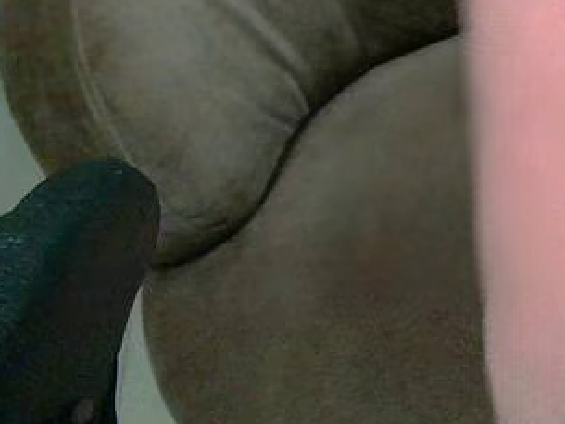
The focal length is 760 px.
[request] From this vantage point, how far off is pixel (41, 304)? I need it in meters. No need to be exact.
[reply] About 0.07 m.
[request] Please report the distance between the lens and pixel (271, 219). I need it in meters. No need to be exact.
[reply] About 0.67 m.
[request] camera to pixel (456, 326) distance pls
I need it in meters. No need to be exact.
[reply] About 0.53 m.
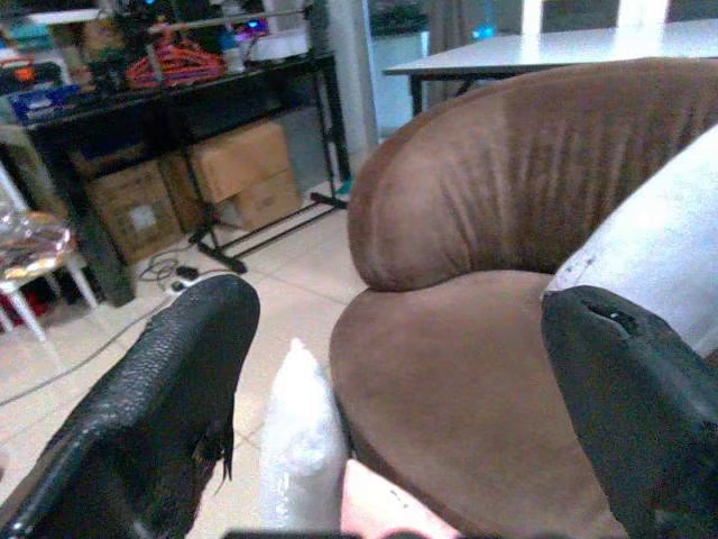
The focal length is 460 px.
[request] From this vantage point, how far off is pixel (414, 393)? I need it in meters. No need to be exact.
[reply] About 0.65 m.
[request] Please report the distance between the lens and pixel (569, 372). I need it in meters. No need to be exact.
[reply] About 0.09 m.
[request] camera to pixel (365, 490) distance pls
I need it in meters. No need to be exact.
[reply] About 0.60 m.
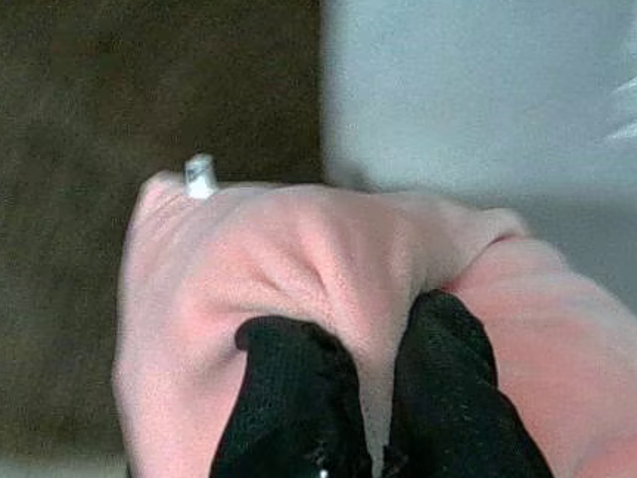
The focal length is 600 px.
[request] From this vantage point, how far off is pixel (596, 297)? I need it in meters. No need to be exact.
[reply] About 0.12 m.
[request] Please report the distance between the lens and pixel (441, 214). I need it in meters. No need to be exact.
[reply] About 0.12 m.
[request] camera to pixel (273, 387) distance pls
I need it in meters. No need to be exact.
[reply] About 0.07 m.
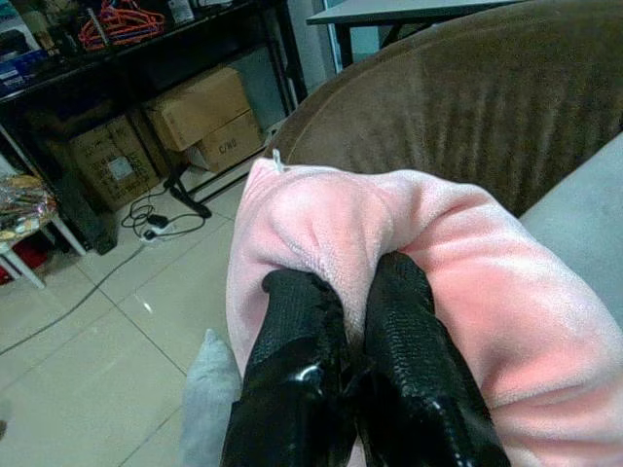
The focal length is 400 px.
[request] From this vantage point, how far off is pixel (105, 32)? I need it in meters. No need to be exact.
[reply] About 1.37 m.
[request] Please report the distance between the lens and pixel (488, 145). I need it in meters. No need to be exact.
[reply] About 0.63 m.
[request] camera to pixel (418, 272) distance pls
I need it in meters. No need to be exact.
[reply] About 0.08 m.
